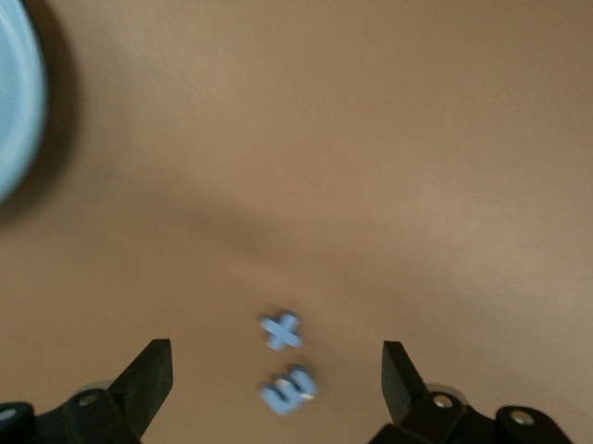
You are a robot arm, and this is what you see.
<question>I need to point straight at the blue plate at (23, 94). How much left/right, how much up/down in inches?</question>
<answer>6.4 inches to the left and 5.5 inches up</answer>
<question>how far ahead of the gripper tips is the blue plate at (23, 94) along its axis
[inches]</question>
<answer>2.8 inches</answer>
